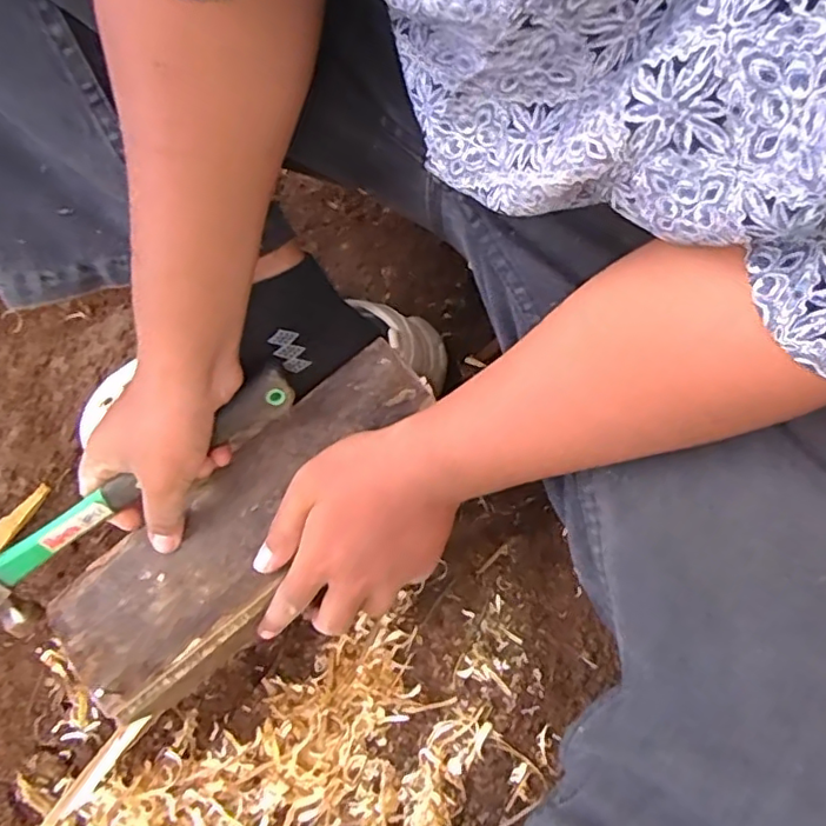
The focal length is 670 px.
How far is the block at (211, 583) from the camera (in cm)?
44.3
